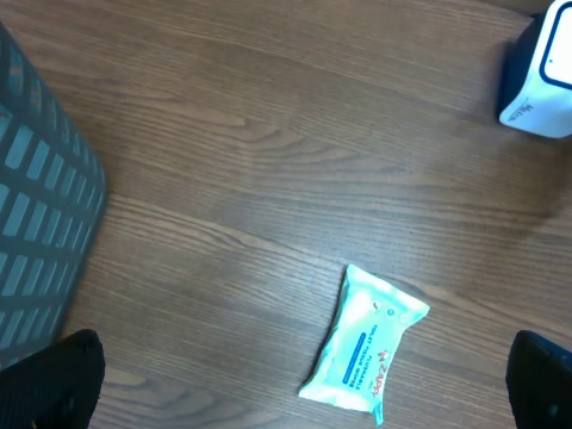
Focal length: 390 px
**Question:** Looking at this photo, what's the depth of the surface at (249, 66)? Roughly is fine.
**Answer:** 0.45 meters

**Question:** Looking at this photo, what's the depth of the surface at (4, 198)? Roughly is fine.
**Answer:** 0.23 meters

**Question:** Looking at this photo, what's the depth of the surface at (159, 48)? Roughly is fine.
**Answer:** 0.45 meters

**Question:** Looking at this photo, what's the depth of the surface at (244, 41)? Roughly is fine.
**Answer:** 0.45 meters

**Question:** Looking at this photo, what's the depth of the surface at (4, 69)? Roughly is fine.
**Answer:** 0.20 meters

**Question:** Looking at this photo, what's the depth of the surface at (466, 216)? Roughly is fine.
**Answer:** 0.42 meters

